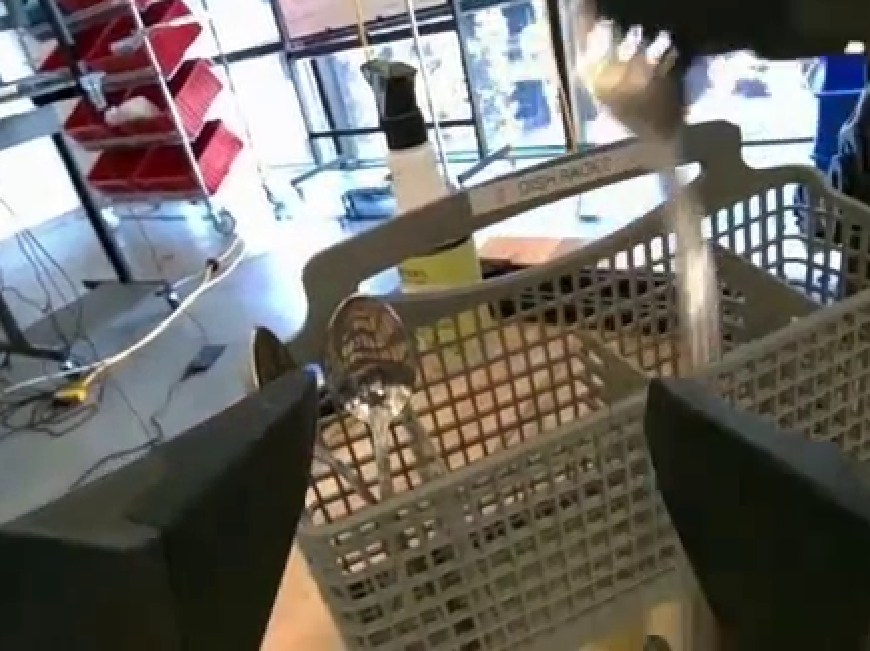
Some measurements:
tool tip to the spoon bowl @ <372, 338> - 16.9 centimeters.
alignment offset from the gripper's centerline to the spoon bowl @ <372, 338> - 3.2 centimeters to the left and 5.6 centimeters down.
